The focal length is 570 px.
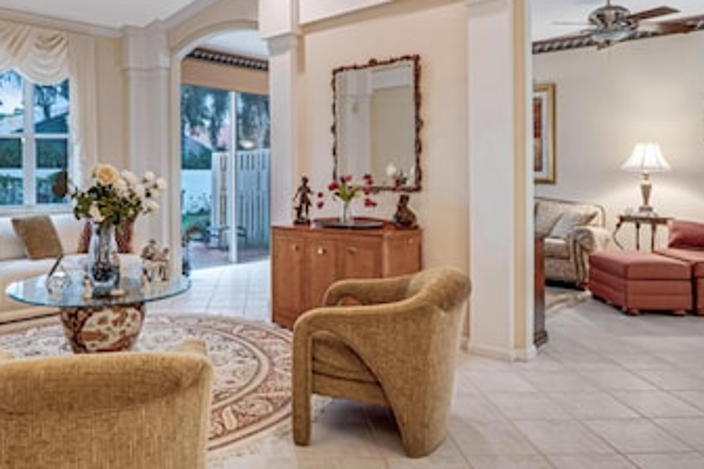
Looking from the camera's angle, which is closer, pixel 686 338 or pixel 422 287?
pixel 422 287

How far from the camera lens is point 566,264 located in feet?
20.5

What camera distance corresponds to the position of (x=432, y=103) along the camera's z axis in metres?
4.12

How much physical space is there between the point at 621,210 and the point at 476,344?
12.9ft

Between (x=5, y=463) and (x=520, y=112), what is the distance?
3.31m

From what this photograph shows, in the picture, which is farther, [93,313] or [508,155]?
[508,155]

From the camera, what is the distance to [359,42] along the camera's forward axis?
4.41 m

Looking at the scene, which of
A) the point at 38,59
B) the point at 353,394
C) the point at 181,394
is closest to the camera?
the point at 181,394

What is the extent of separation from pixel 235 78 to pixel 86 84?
2.26 m

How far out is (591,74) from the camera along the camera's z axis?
7164 millimetres

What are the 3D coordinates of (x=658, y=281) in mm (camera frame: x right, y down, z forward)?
(2522, 361, 5349)

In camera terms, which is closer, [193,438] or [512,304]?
[193,438]

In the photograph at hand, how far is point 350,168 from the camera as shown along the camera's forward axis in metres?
4.57

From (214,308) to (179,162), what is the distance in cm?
213

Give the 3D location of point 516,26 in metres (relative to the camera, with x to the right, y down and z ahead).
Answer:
(1.00, -1.31, 3.66)

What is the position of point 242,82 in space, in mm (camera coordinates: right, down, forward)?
(-1525, -2094, 7545)

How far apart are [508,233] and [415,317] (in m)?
1.50

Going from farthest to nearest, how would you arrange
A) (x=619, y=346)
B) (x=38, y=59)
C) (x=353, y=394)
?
(x=38, y=59), (x=619, y=346), (x=353, y=394)

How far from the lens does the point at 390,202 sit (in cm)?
446

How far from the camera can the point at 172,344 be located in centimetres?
393

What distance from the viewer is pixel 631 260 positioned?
539 cm

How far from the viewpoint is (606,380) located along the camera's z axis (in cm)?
370

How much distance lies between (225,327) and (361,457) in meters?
2.10
